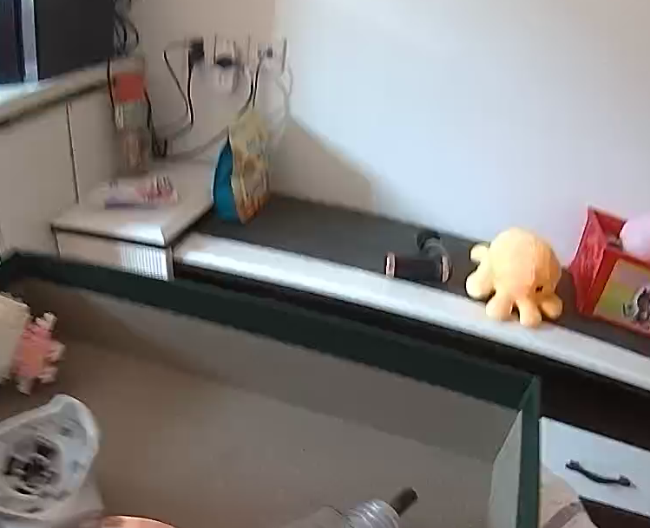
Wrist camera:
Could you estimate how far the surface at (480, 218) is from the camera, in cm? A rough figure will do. 122
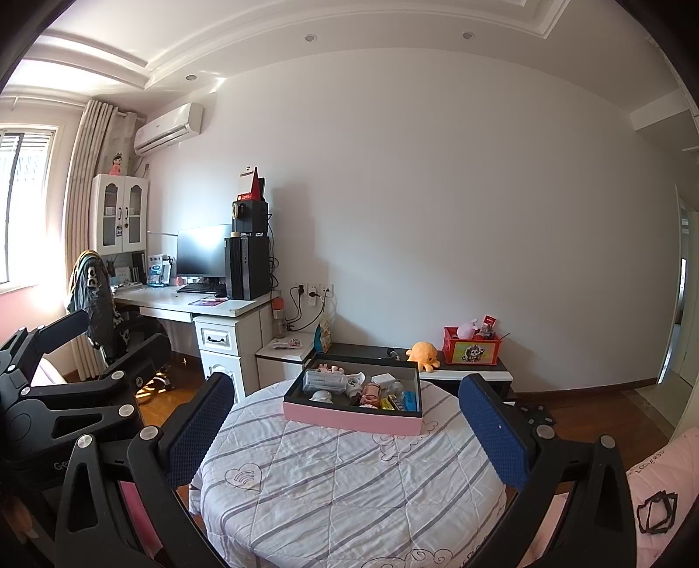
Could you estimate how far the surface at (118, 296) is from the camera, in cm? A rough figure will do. 158
